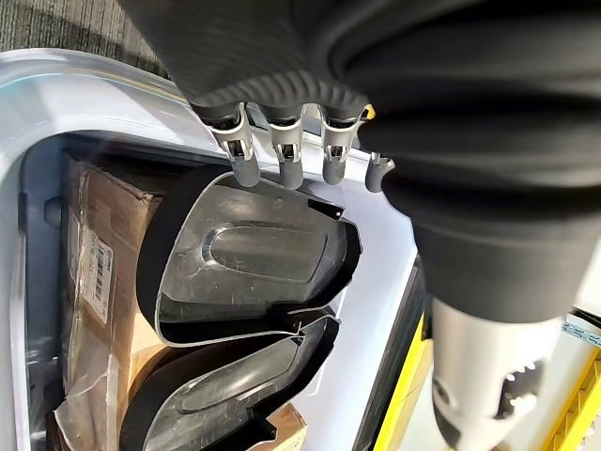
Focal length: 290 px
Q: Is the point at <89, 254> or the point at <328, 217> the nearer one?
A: the point at <89, 254>
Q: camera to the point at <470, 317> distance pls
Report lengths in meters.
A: approximately 0.060 meters
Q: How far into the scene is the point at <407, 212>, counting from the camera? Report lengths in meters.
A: approximately 0.065 meters
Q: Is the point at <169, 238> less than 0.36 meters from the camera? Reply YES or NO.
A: YES
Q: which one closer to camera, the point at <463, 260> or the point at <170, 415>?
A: the point at <463, 260>
